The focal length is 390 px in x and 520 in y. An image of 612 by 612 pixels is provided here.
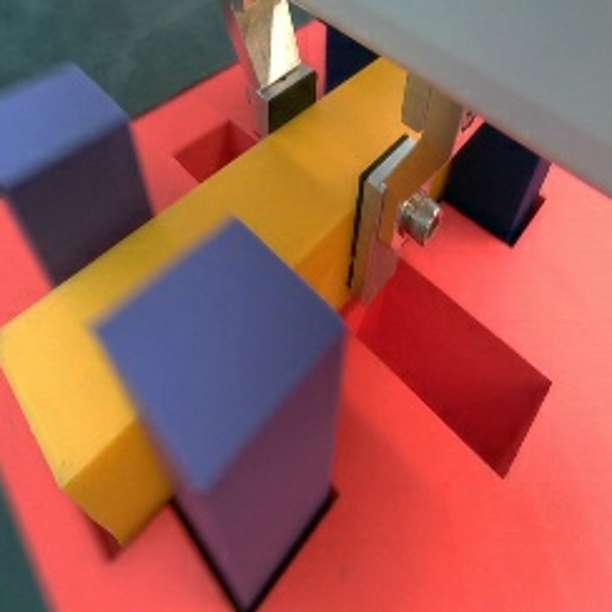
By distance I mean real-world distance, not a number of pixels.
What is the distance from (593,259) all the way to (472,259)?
0.047 meters

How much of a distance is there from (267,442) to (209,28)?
12.82 inches

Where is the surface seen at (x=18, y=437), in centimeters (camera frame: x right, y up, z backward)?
(-8.2, -2.8, -10.9)

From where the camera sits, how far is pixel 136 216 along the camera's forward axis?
0.360ft

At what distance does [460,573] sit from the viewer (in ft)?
0.314

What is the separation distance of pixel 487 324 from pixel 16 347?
5.35 inches

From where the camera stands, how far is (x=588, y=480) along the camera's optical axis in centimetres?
10.8

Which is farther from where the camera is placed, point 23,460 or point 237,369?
point 23,460

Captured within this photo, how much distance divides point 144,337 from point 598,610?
0.367 ft

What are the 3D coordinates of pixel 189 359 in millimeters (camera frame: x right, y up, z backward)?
(-18, -6, -61)

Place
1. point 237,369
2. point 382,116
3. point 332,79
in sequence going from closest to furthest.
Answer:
point 237,369, point 382,116, point 332,79

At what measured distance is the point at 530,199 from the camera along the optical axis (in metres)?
0.161

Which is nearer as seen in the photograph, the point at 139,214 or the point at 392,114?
the point at 139,214

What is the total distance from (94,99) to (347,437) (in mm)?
96

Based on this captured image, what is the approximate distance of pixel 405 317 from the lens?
0.529ft

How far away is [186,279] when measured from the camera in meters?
0.069

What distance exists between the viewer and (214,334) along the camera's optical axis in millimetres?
63

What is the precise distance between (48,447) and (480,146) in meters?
0.151

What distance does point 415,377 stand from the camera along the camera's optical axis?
0.563 feet

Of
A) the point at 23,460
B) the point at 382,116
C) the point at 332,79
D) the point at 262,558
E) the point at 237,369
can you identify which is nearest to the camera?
the point at 237,369

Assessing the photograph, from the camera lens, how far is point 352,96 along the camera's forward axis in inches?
5.71

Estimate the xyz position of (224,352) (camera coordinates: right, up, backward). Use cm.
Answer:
(-1.3, -0.5, -6.1)

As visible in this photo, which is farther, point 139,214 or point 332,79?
point 332,79
